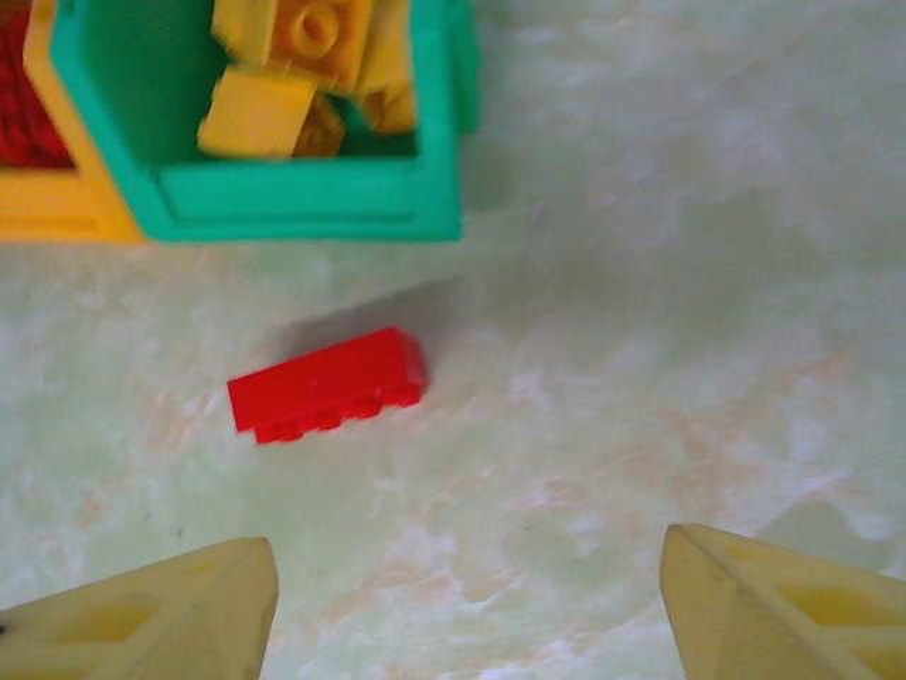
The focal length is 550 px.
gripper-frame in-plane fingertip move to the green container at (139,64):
110 millimeters left / 80 millimeters up
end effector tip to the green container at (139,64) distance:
194 millimeters
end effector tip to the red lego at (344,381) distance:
101 millimeters
